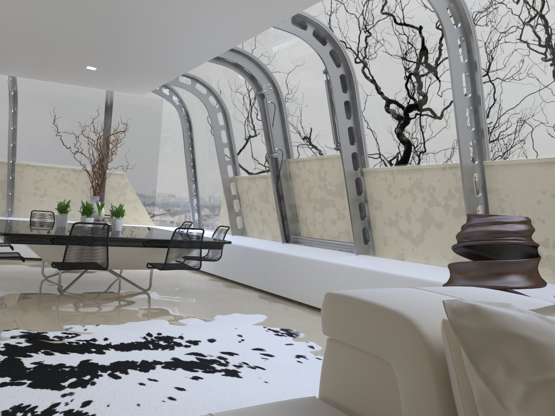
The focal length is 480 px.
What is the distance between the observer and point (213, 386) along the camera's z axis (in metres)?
3.01

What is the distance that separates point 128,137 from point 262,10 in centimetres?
555

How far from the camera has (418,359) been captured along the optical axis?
4.57 ft

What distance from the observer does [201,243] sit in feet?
17.2

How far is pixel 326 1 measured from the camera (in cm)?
473

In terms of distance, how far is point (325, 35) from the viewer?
5271 millimetres

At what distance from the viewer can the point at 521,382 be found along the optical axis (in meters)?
1.12

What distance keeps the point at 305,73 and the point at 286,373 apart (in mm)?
3938

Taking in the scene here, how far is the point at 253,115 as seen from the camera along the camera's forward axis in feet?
24.2

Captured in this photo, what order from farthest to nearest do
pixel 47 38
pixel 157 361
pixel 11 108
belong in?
pixel 11 108 > pixel 47 38 > pixel 157 361

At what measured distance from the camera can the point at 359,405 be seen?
62.9 inches

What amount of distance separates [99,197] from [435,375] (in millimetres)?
5713

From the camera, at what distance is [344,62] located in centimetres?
542

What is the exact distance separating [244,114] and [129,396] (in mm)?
5506

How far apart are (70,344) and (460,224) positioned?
3591mm

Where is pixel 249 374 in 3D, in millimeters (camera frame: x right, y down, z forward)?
(-191, 1139, 3295)

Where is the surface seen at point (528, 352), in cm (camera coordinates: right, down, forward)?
(60, 34, 114)

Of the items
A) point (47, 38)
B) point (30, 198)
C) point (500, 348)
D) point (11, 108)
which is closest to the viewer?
point (500, 348)

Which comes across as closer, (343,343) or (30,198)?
(343,343)

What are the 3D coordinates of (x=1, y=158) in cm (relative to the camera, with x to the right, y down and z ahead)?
(-490, -88, 854)

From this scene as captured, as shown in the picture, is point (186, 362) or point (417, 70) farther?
point (417, 70)

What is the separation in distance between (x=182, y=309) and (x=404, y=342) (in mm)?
4217

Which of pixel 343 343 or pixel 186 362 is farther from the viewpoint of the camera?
pixel 186 362
